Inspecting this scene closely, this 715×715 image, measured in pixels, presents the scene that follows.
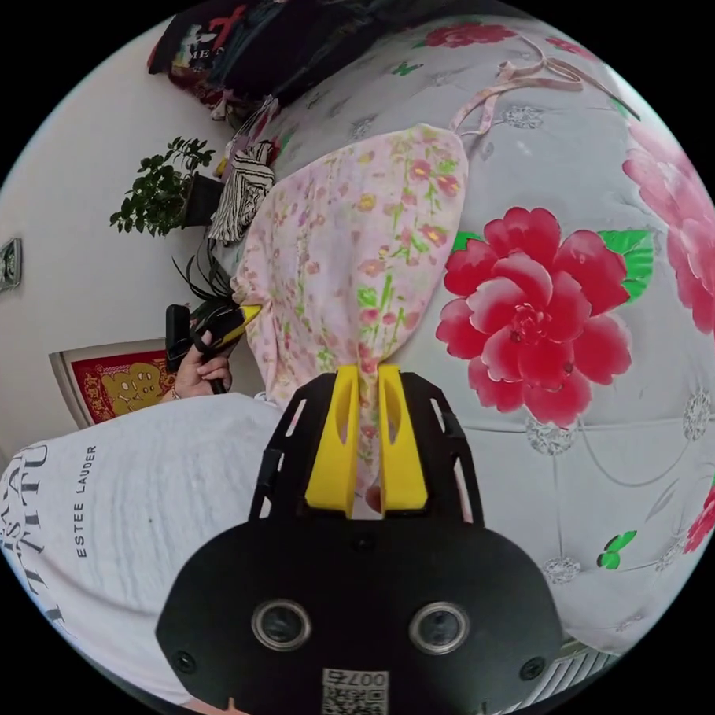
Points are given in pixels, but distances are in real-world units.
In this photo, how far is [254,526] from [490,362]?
0.142m

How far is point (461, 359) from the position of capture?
137 mm

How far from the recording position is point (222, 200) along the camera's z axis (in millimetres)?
500

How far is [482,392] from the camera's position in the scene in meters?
0.127

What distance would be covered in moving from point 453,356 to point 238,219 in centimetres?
56.9

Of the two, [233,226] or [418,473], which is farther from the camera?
[233,226]

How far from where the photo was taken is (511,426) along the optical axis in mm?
112

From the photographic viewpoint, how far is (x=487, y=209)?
111mm

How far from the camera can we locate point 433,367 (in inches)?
5.97

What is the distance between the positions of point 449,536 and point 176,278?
4.699 ft

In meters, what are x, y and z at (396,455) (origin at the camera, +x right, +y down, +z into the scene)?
(0.014, 0.033, 0.070)

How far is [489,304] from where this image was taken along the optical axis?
4.78 inches

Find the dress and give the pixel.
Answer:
(354, 237)

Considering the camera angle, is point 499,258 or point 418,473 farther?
point 499,258

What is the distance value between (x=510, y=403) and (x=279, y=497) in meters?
0.132

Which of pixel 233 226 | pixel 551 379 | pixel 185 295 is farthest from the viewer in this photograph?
pixel 185 295

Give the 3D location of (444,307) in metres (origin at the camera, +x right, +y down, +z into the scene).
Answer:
(0.059, -0.034, 0.142)

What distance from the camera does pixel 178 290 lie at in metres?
0.959
